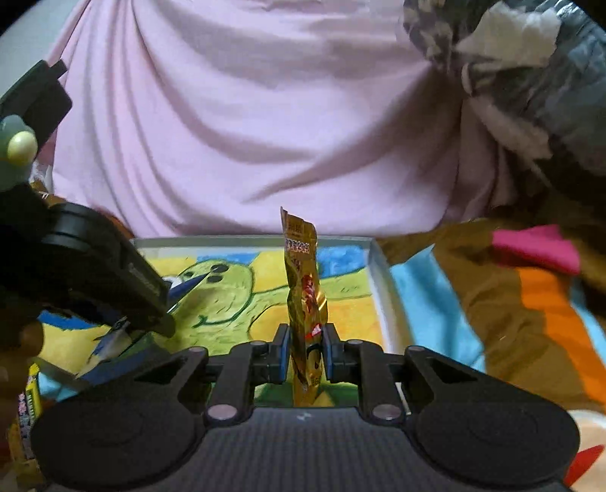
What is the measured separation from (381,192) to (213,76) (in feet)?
1.100

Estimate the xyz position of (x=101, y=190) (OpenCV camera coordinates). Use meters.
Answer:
(-0.355, -0.128, 0.383)

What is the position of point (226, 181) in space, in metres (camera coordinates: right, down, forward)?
(-0.114, -0.119, 0.386)

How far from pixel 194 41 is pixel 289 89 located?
21.2cm

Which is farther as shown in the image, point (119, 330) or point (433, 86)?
point (433, 86)

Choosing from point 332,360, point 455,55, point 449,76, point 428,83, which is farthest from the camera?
point 428,83

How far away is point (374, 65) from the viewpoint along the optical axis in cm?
36.8

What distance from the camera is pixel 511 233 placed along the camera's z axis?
21.3cm

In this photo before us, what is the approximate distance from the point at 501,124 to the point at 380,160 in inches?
7.54

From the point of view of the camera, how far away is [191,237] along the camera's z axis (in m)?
0.362

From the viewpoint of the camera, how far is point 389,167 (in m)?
0.391

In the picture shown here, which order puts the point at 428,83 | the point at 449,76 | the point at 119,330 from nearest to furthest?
the point at 119,330 < the point at 449,76 < the point at 428,83

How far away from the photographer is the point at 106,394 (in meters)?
0.052

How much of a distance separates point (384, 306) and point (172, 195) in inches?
13.20

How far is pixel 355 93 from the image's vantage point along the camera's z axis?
1.233 feet

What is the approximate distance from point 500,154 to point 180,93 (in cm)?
53.0

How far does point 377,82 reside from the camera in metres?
0.370

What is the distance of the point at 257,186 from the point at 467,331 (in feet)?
1.046

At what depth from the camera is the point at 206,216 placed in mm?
375

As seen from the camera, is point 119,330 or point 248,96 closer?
point 119,330

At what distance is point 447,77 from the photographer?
266mm

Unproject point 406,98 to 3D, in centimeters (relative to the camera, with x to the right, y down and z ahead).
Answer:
(15.5, -25.2, 35.5)

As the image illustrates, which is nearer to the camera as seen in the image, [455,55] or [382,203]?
[455,55]
